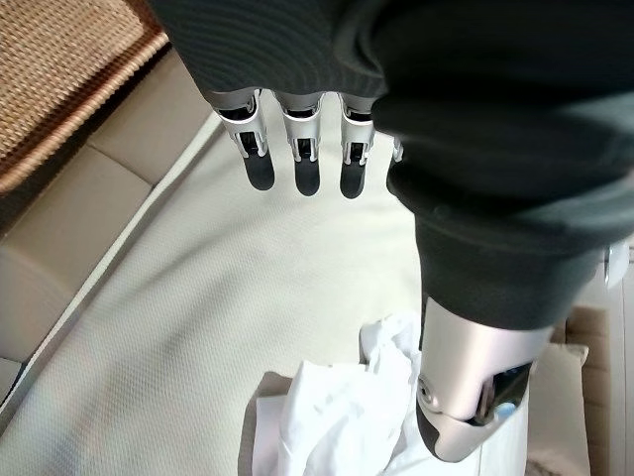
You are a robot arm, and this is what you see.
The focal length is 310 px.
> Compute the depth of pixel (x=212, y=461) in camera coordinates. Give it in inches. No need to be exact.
9 in.
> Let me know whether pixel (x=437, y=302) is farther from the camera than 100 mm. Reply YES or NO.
NO.
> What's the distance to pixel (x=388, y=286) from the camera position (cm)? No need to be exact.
39 cm.
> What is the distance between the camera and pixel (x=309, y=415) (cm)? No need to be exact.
25 cm.
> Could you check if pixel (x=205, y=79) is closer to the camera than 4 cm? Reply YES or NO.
NO.
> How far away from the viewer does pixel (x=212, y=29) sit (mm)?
66 mm.
